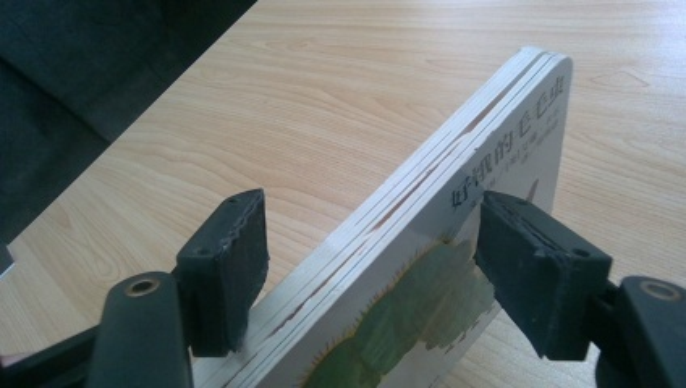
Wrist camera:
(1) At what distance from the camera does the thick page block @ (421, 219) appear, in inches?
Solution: It's about 3.3 in away.
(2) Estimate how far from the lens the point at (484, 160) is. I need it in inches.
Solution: Looks like 3.6 in.
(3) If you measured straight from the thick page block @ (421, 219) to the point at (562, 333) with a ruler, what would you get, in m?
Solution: 0.036 m or so.
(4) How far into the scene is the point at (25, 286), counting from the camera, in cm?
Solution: The point at (25, 286) sits about 32.2 cm away.
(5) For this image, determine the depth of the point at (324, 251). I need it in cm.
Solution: Depth: 8.3 cm.
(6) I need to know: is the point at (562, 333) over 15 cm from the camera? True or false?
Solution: False.
